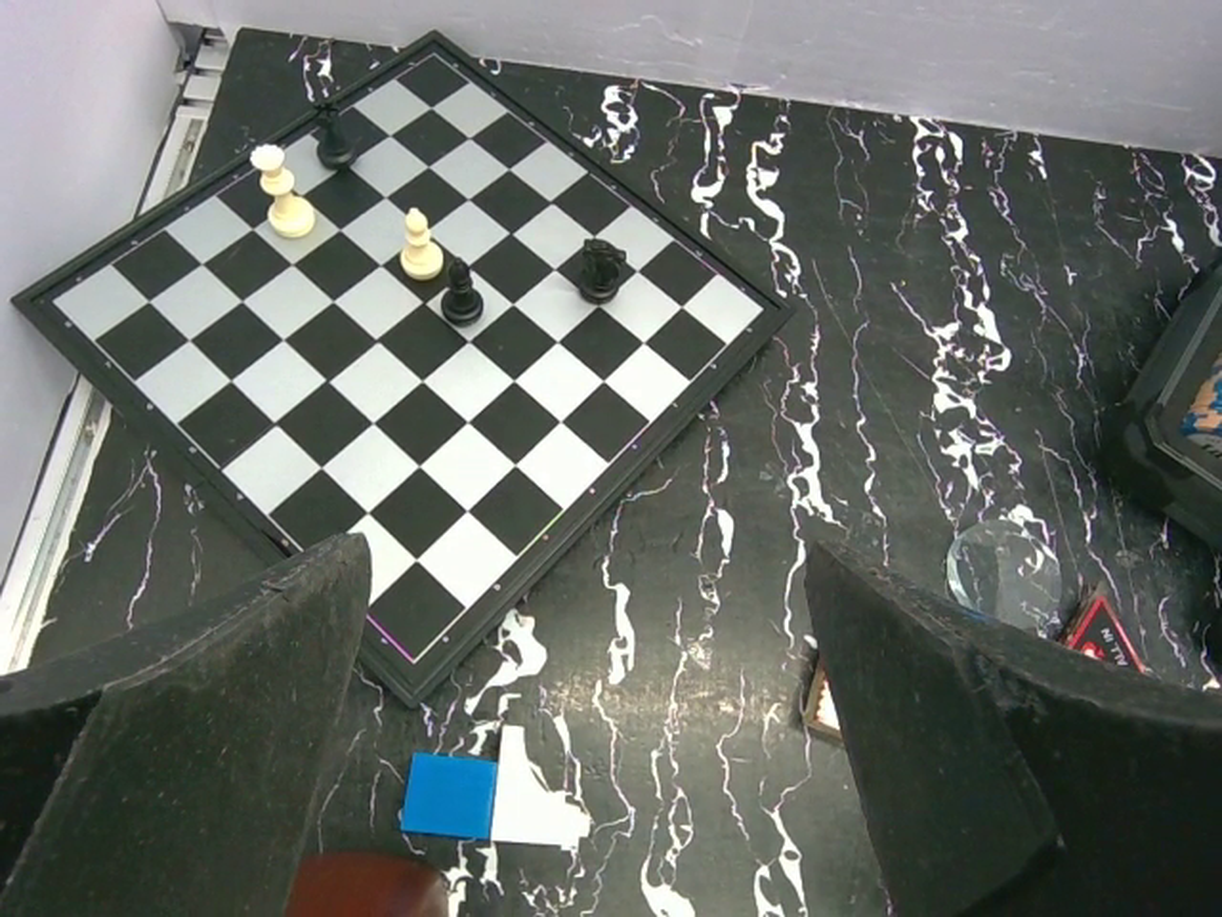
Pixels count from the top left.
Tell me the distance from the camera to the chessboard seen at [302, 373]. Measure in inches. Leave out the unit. 16.0
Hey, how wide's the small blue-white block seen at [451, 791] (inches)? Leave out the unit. 1.5
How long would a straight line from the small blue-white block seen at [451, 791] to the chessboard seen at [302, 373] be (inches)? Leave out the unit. 9.1
